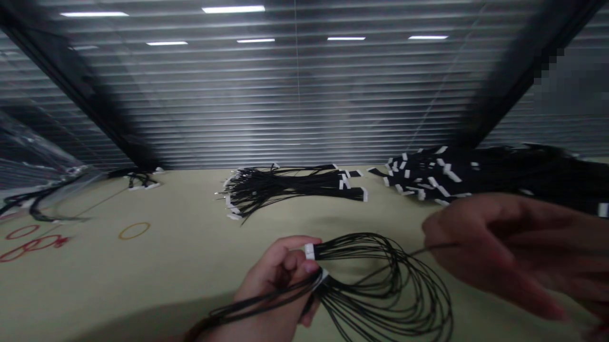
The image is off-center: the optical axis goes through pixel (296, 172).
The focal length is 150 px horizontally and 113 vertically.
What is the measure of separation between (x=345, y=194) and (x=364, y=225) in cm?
10.0

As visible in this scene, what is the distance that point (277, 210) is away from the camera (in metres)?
0.320

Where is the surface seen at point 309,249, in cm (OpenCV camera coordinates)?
(1.3, 10.4, 15.3)

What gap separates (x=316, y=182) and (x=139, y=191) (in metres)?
0.465

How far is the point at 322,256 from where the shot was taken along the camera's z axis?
15.3cm

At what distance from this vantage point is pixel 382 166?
479 millimetres

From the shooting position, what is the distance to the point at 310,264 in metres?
0.142

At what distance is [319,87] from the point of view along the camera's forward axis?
56.1 cm

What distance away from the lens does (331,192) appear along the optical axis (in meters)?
0.365

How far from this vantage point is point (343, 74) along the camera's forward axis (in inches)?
21.48

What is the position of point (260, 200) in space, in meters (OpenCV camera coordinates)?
(-0.084, 0.086, 0.347)

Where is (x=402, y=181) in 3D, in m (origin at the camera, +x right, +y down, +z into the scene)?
(0.264, 0.030, 0.377)

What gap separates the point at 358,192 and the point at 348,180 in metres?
0.066

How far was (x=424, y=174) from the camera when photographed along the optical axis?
369 millimetres

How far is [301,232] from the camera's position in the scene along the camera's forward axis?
27.1cm

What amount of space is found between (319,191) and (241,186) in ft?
0.667
